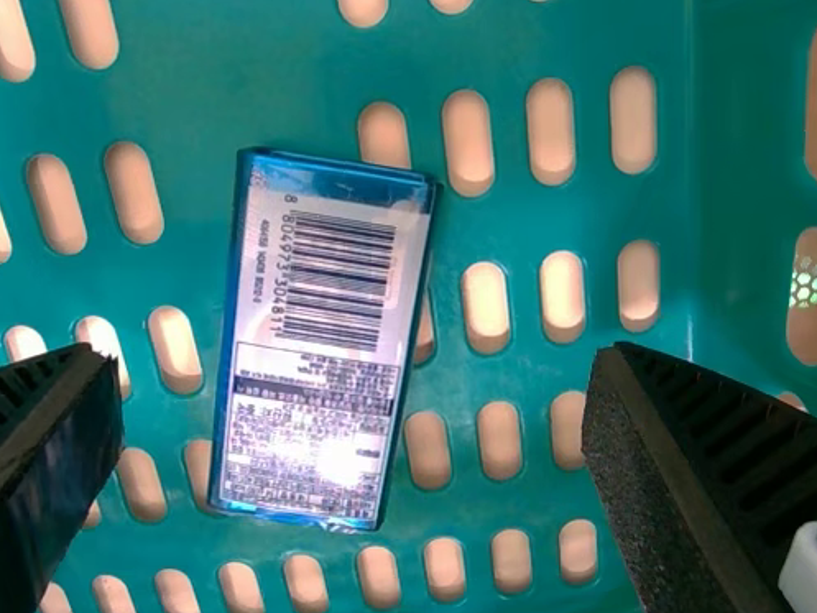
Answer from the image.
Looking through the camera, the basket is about 13.6 cm away.
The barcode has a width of 2.0 cm.
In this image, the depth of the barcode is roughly 13.1 cm.
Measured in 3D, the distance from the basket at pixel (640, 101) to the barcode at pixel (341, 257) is 7.2 cm.
